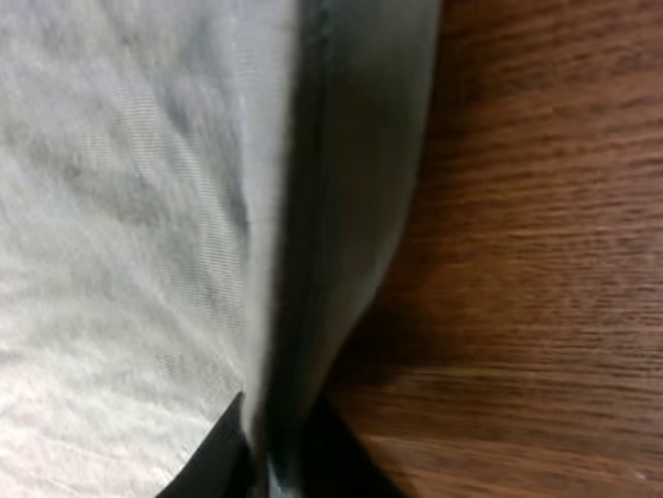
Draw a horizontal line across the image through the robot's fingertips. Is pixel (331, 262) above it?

Yes.

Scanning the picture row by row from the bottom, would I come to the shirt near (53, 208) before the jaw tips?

No.

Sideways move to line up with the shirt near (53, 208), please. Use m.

Estimate: 0.051 m to the left.

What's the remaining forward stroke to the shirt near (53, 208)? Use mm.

It's 22 mm.

